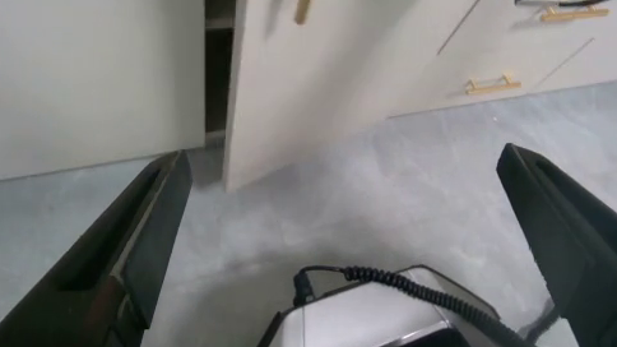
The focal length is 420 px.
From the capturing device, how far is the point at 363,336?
57.4cm

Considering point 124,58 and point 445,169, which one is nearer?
point 124,58

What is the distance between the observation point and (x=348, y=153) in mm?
924

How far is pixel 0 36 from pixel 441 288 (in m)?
0.614

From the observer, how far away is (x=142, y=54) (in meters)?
0.476

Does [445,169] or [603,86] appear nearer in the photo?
[445,169]

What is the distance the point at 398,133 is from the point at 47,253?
74.2 cm

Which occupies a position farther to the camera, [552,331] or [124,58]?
[552,331]

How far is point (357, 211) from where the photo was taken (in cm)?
88.9

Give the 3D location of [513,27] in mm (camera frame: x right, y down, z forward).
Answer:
(334, -238, 678)

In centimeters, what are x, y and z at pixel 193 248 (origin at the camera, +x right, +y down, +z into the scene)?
(-21.1, 13.7, 77.0)

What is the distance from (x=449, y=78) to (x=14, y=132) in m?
0.693

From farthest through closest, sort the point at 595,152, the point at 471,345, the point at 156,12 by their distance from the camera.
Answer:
the point at 595,152
the point at 471,345
the point at 156,12

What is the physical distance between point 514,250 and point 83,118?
0.914 m

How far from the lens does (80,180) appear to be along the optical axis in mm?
757

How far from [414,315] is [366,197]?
13.64 inches

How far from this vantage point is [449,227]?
94.1 centimetres

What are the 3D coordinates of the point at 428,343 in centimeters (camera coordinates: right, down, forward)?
(17.3, 24.5, 59.2)

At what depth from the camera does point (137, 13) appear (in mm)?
420

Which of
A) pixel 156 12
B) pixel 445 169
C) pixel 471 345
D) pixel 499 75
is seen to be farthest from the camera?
pixel 445 169

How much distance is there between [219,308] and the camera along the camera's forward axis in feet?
2.437

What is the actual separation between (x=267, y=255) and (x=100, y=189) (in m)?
0.327

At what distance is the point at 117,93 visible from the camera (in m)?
0.528
